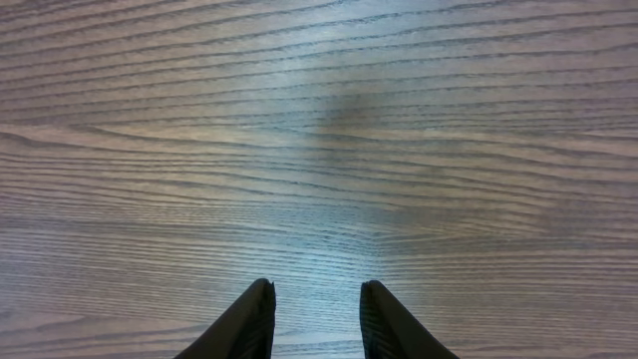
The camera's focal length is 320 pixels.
Please tell me the depth of the spot at (118,165) as seen from the camera.
23.0 cm, roughly.
Which sits further from the lens, the spot at (569,63) or the spot at (452,299)?
The spot at (452,299) is the farther one.
please estimate depth for the spot at (508,133)
Estimated at 19.9 cm.
